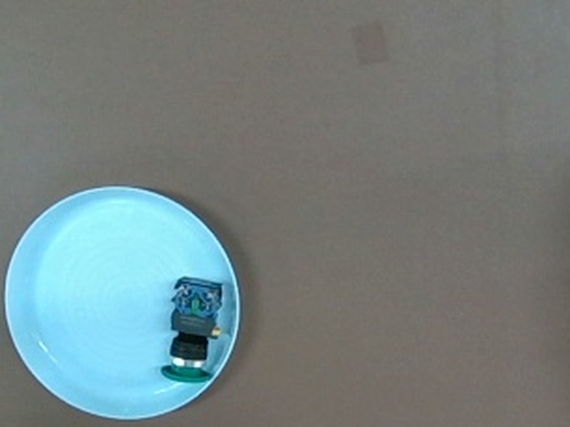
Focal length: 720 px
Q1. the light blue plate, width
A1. 18.1 centimeters

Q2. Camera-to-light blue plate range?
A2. 57.4 centimeters

